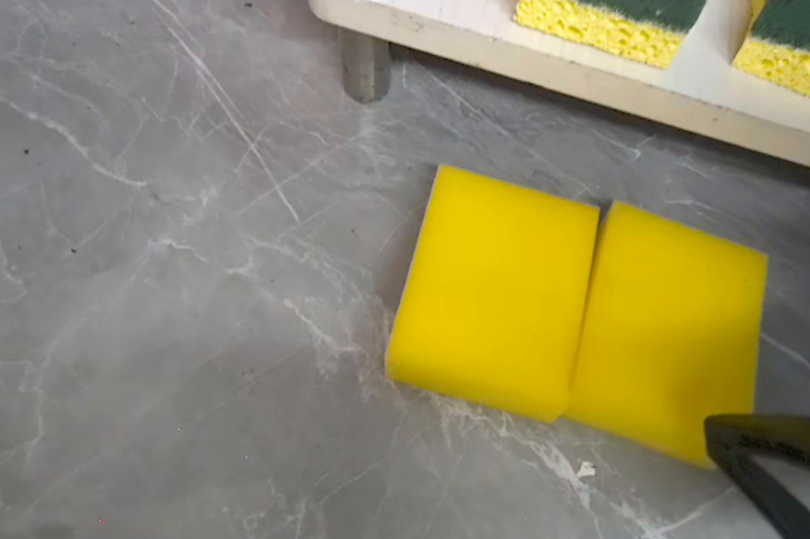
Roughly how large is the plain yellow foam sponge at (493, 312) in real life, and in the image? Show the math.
True size ≈ 8.7 cm
Opposite edges: (470, 399), (528, 189)
Size in the image = √((528 − 470)² + (399 − 189)²) = 218 px
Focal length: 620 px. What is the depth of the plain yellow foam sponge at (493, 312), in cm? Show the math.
Distance = focal length × true size / size in the image = 620 × 8.7 / 218 = 24.7 cm
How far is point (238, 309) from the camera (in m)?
0.254
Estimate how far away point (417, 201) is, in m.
0.286
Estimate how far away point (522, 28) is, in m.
0.246
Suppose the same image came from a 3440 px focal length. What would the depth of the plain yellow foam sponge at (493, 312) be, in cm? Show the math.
Distance = focal length × true size / size in the image = 3440 × 8.7 / 218 = 137.3 cm
